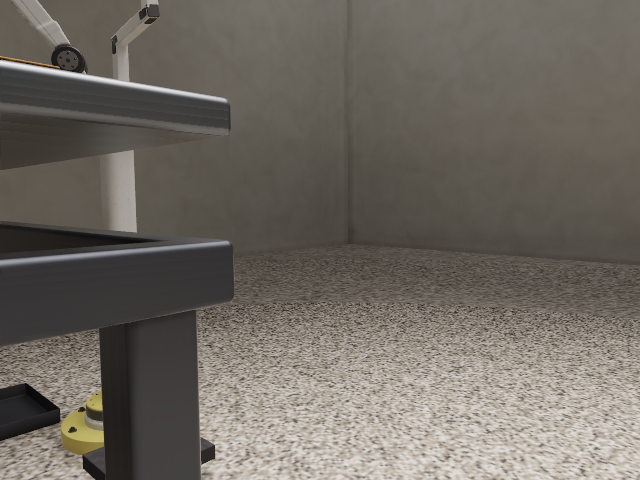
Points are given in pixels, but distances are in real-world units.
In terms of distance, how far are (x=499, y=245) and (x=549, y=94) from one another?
1.935m

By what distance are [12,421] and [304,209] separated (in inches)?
232.62

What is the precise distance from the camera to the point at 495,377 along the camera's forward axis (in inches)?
82.25

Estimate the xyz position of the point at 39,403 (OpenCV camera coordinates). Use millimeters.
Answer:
(-1039, 605, 1837)

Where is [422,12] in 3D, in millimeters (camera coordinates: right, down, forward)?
(1450, -3219, 7019)

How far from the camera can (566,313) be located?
10.565 ft

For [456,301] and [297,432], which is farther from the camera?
[456,301]

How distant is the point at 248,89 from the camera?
6571 mm

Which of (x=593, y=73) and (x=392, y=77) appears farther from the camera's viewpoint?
(x=392, y=77)

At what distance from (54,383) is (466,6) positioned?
6572 mm

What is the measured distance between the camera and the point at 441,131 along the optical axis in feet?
22.769

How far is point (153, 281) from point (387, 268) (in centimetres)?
501.5

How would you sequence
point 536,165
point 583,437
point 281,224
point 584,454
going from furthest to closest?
point 281,224 → point 536,165 → point 583,437 → point 584,454

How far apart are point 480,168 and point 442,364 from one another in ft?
15.911

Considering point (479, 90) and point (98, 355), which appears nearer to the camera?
point (98, 355)

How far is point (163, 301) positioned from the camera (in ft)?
1.346

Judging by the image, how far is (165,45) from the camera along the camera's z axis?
5675mm

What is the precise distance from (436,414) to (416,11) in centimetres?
667.2

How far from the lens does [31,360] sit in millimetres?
2361

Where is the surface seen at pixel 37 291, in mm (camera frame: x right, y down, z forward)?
(-194, 35, 340)

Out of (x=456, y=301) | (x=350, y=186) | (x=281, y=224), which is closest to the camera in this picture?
(x=456, y=301)

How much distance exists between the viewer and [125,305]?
0.387 m

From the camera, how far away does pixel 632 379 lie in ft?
6.738
